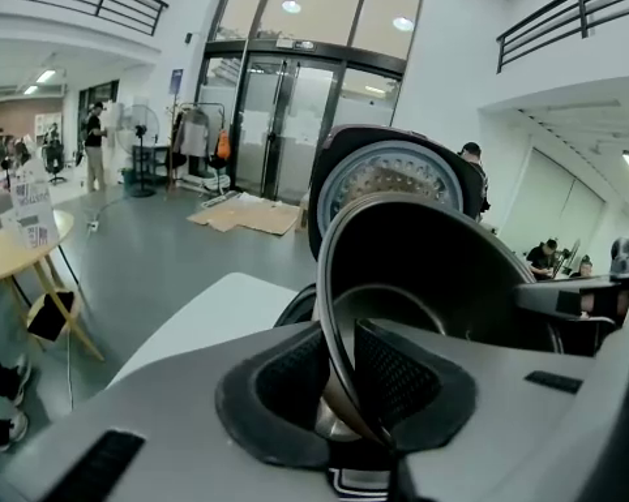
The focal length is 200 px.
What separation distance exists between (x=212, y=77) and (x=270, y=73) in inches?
46.37

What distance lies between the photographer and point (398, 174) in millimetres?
249

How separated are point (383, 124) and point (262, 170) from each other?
2.10 m

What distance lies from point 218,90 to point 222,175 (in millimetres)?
1535

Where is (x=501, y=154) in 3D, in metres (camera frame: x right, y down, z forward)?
(2.838, -1.407, 1.976)

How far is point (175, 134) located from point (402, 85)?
3572mm

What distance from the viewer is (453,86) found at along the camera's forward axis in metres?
1.75

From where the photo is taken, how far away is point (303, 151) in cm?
292.2

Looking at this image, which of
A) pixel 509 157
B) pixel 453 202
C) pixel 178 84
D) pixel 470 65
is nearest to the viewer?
pixel 453 202

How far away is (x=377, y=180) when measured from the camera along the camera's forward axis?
26.1 centimetres

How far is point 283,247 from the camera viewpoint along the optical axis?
89.43 inches

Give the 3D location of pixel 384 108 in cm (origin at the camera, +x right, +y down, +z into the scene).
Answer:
(100.4, -211.6, 234.9)

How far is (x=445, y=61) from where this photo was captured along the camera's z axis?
1612 mm

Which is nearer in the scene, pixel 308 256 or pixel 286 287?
pixel 286 287

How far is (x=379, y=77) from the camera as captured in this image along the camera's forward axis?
214.2 cm

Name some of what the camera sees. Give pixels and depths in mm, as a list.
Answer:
- lid (393,183): 258 mm

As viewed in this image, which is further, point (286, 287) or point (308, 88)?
point (308, 88)

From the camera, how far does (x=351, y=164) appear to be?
249mm
